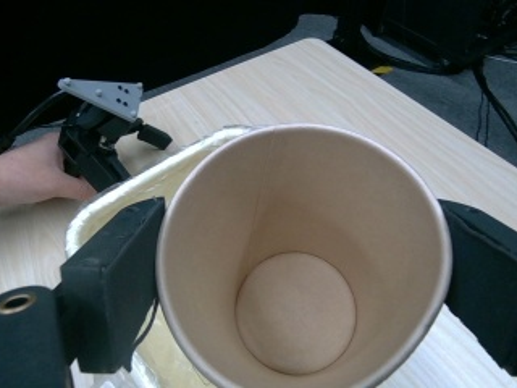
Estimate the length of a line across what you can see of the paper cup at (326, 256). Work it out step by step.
Real size ≈ 6.8 cm
Edges: (157, 256), (449, 256)
Size in pixels = 449 - 157 = 292 px
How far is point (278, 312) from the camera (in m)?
0.147
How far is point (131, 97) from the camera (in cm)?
35.9
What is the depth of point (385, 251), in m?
0.106
